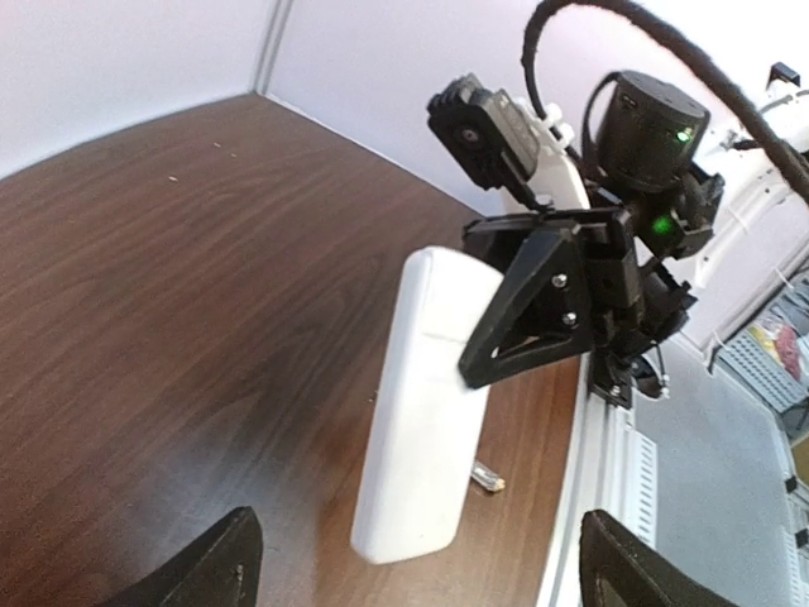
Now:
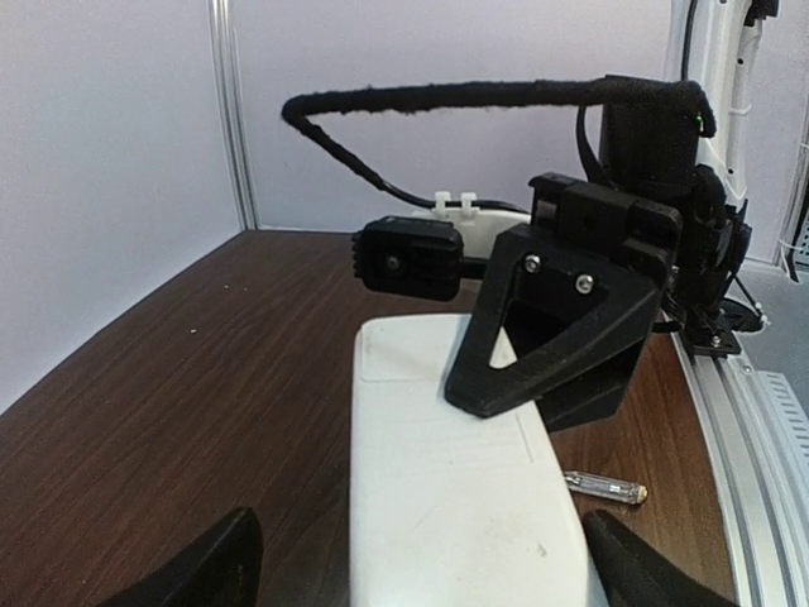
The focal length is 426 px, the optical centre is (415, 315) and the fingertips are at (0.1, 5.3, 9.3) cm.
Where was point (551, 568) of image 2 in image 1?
[441, 532]
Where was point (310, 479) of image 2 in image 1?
[236, 365]
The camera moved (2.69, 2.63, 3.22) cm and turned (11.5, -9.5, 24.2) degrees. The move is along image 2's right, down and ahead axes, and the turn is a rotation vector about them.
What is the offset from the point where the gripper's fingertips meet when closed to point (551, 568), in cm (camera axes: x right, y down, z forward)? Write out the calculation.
Same point in image 1: (441, 532)
Lens distortion: too large to triangulate
Depth by eye ~ 7.3 cm
Right of the camera ~ 2.8 cm
Down from the camera ~ 5.1 cm
From the fingertips = (right, down, depth) - fingertips = (2.8, 5.1, 7.3) - (0.1, 5.3, 9.3) = (2.7, -0.2, -2.0) cm
Between the fingers? maybe
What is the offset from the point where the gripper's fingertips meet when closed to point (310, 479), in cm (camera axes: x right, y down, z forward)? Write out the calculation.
Same point in image 1: (236, 365)
Lens distortion: small
Corrected for the turn = (236, 365) rotated by (-11.5, 9.5, -24.2) degrees = (358, 505)
Parallax in x = 358 - 310 = 48 px
Pixels from centre = 358 - 415 = -57 px
Depth = (focal length * move right - pixels from centre * move ahead) / parallax = (426 * 2.69 - (-57) * 3.22) / 48 = (1145.94 - (-183.54)) / 48 = 1329.48 / 48 = 27.7 cm
Right of the camera ~ -7.4 cm
Down from the camera ~ 11.5 cm
From the fingertips = (right, down, depth) - fingertips = (-7.4, 11.5, 27.7) - (0.1, 5.3, 9.3) = (-7.5, 6.2, 18.4) cm
Between the fingers? no
